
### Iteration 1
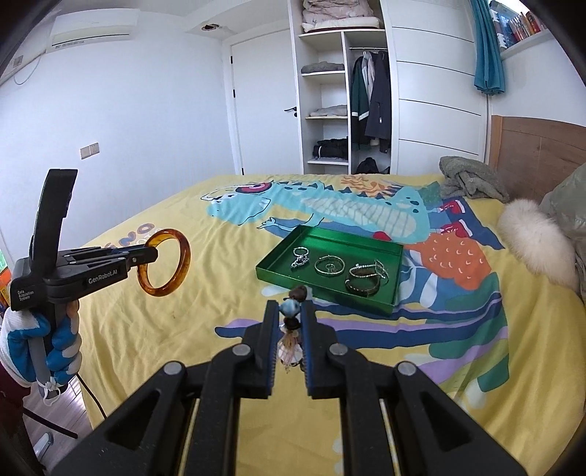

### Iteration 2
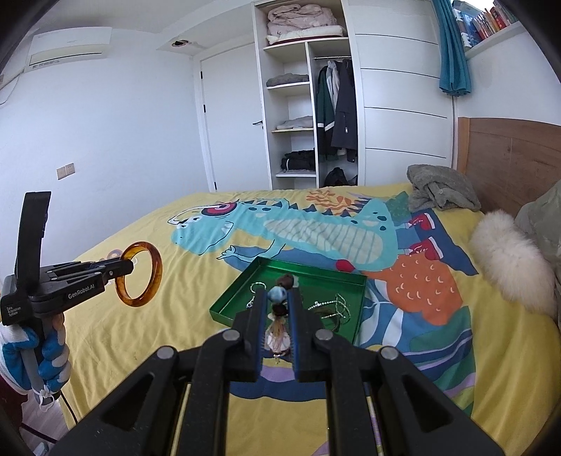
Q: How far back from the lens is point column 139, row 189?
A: Around 1.76 m
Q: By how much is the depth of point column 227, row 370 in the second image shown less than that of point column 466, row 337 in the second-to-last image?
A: 0.22 m
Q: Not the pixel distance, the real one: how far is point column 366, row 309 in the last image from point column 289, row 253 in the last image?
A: Around 0.29 m
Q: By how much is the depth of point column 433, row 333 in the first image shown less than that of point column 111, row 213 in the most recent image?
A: 1.18 m
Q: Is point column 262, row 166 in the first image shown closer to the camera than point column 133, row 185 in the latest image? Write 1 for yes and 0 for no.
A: 0
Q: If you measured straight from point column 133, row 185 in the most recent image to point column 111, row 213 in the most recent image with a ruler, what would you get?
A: Around 0.36 m
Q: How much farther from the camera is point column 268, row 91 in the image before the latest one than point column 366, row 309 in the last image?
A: 1.59 m
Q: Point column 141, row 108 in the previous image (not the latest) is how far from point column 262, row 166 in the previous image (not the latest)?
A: Around 1.54 m
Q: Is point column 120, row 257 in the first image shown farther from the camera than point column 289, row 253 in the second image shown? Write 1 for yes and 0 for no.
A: 0
